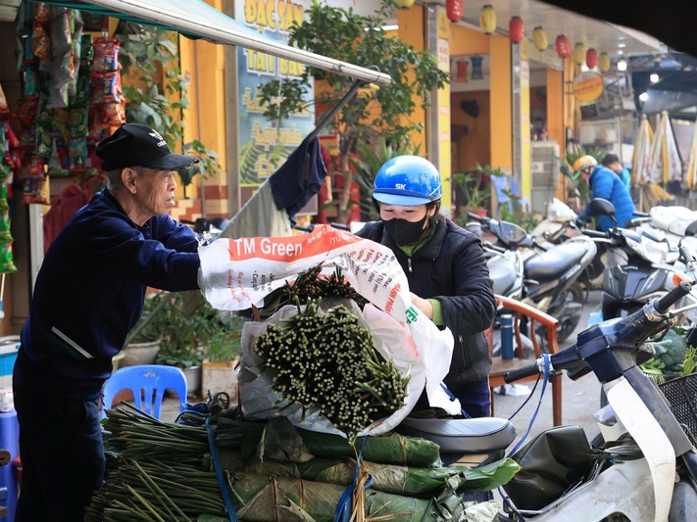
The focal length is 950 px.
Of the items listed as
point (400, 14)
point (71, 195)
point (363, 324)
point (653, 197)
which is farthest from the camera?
point (653, 197)

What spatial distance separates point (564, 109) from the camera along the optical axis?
79.5 ft

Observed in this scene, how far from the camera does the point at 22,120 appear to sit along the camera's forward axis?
591cm

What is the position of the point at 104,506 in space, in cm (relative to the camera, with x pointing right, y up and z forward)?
(-71, -71, 274)

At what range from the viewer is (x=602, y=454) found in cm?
349

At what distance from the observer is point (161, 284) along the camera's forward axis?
2835 mm

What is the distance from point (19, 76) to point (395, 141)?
4890 mm

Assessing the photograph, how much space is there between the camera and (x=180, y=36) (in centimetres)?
844

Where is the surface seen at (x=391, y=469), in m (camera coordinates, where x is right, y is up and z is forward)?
(0.12, -0.57, 2.61)

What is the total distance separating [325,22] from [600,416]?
21.0ft

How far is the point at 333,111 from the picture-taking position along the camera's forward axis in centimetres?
478

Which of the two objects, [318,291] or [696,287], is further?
[696,287]

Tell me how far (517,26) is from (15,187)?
39.5 feet

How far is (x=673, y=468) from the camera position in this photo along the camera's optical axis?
3.32m

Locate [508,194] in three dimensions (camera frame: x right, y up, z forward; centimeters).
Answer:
(272, 114, 1619)

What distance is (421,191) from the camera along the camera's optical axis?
3.61 metres

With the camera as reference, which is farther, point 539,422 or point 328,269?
point 539,422

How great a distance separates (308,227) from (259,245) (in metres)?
4.66

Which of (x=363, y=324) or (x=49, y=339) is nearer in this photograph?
(x=363, y=324)

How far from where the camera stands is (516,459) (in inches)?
139

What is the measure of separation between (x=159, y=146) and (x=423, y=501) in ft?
4.77

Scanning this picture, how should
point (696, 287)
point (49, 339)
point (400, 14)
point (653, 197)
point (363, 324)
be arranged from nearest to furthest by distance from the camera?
1. point (363, 324)
2. point (49, 339)
3. point (696, 287)
4. point (400, 14)
5. point (653, 197)

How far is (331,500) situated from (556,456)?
1.31 metres
